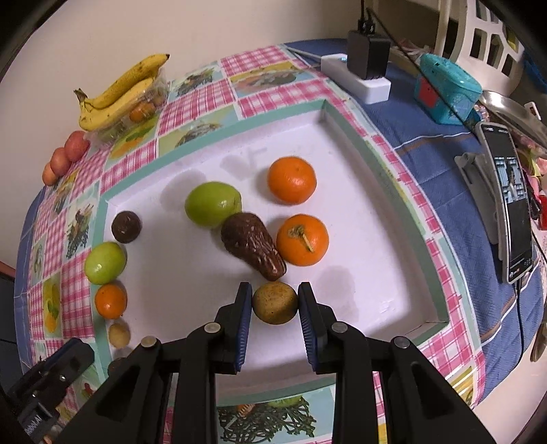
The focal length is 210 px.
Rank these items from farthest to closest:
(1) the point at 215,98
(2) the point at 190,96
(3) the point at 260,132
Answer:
(2) the point at 190,96
(1) the point at 215,98
(3) the point at 260,132

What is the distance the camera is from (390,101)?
0.210 m

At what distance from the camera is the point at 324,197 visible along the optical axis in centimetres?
17.3

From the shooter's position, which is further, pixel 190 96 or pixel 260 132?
pixel 190 96

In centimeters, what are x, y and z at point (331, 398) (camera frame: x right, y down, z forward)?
(4.4, 12.2, 11.7)

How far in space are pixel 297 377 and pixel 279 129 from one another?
0.232m

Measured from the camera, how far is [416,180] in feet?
0.547

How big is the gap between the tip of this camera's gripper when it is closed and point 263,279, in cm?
3.0

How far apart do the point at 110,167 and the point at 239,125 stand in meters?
0.239

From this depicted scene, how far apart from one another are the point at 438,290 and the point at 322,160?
0.500 feet

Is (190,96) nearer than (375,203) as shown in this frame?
No

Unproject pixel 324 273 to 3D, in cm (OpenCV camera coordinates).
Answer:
(3.9, 2.9, 15.1)

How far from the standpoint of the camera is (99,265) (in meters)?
0.149

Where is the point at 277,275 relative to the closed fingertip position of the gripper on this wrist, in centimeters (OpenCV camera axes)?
(0.2, -0.9, 1.2)

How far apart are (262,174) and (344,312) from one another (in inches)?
5.54

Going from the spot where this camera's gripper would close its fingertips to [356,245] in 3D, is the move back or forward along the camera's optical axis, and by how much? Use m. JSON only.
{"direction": "forward", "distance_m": 0.025}

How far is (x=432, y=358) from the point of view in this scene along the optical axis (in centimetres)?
10.9

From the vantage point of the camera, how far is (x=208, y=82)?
0.303m

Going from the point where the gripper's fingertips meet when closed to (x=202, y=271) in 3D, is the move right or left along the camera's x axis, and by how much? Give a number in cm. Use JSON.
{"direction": "left", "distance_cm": 6.0}

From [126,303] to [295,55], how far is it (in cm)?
47.8

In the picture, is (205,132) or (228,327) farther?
(205,132)

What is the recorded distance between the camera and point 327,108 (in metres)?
0.186

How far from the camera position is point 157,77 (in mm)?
257

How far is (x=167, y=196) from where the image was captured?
206mm

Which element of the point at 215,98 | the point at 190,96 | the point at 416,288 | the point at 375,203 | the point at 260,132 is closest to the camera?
the point at 416,288

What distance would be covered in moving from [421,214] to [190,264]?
21.2 cm

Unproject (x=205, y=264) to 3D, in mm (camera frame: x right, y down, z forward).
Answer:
(-57, 25, 170)
